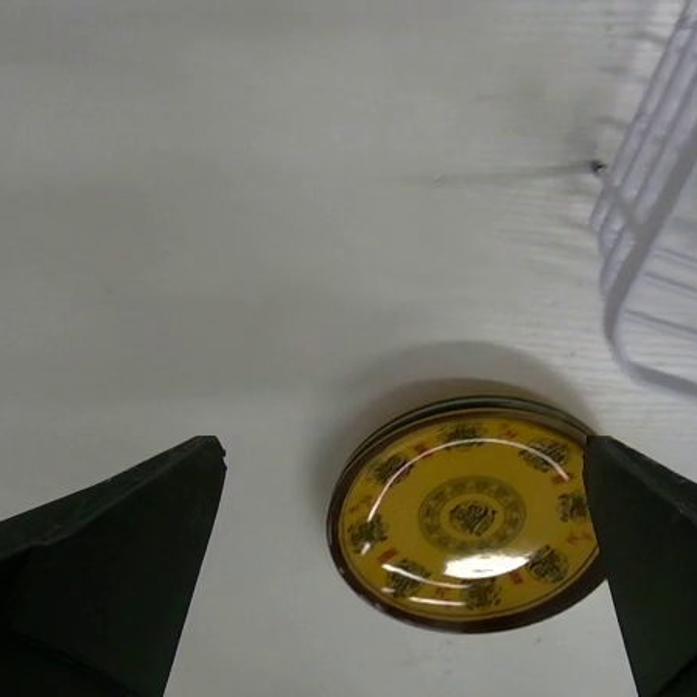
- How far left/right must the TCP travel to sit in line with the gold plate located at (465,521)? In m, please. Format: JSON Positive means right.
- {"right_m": 0.028}
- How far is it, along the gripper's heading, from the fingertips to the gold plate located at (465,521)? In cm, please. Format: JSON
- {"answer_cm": 6.1}
